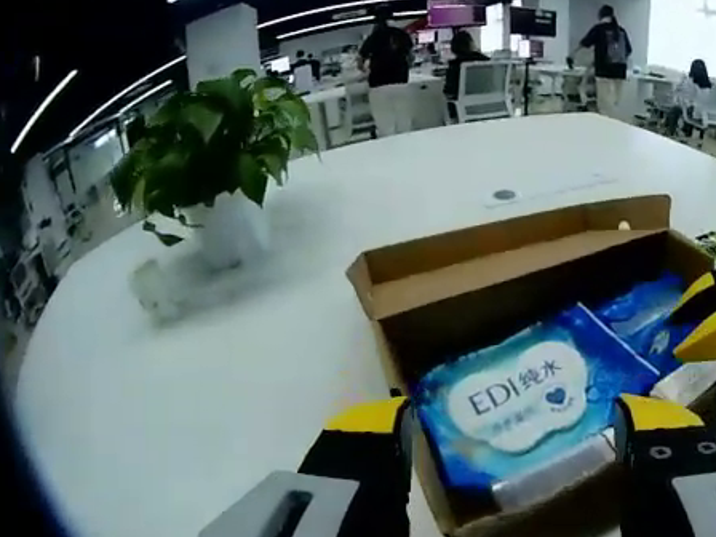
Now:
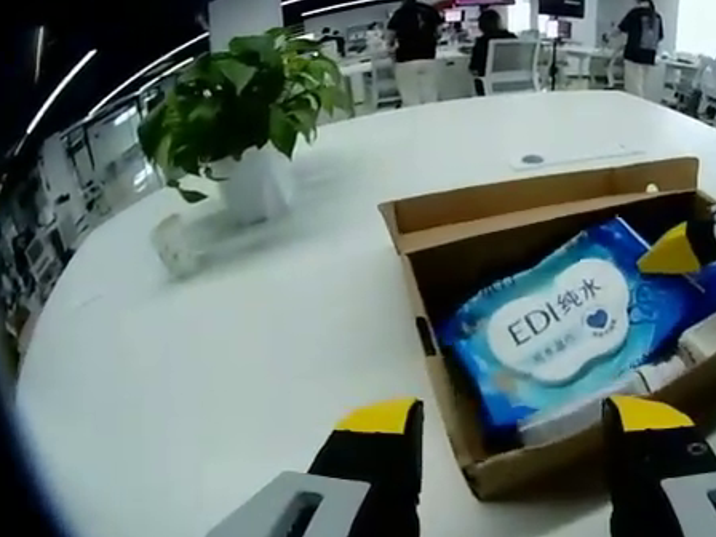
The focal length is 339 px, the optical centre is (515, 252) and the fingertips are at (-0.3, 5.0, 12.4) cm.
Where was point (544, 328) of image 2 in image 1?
[504, 401]
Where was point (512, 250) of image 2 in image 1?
[481, 311]
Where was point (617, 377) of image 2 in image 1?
[576, 445]
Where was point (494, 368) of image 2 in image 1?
[453, 434]
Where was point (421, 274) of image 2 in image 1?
[392, 338]
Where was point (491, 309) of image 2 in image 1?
[453, 379]
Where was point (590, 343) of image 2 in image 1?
[548, 417]
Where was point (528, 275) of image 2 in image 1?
[492, 350]
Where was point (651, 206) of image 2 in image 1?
[626, 252]
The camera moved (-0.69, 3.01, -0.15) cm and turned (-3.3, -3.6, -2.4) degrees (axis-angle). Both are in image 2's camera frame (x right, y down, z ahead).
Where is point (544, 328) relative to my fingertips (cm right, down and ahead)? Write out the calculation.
Match in image 1: (504, 401)
Lens distortion: too large to triangulate
Estimated depth ≈ 22.3 cm
Right of the camera = (x - centre x) · depth / focal length = (544 - 515) · 22.3 / 339 = 1.9 cm
Down from the camera = (y - centre y) · depth / focal length = (328 - 252) · 22.3 / 339 = 5.0 cm
From the fingertips = (right, down, depth) - fingertips = (1.9, 5.0, 22.3) - (-0.3, 5.0, 12.4) = (2.2, 0.0, 9.9) cm
Between the fingers? no
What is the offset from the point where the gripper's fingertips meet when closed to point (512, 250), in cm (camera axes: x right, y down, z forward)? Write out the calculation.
Match in image 1: (481, 311)
Lens distortion: small
With the camera's turn undone = (481, 311) rotated by (3.3, 3.6, 2.4) degrees = (501, 290)
Shift in y = 290 - 250 = 40 px
Pixels from centre = 290 - 252 = 38 px
Depth = (focal length · move down - pixels from centre · move ahead) / shift = (339 · 3.01 - 38 · (-0.15)) / 40 = (1020.39 - (-5.7)) / 40 = 1026.09 / 40 = 25.7 cm
Right of the camera = (x - centre x) · depth / focal length = (512 - 515) · 25.7 / 339 = -0.2 cm
Down from the camera = (y - centre y) · depth / focal length = (250 - 252) · 25.7 / 339 = -0.2 cm
From the fingertips = (right, down, depth) - fingertips = (-0.2, -0.2, 25.7) - (-0.3, 5.0, 12.4) = (0.1, -5.2, 13.3) cm
Between the fingers? no
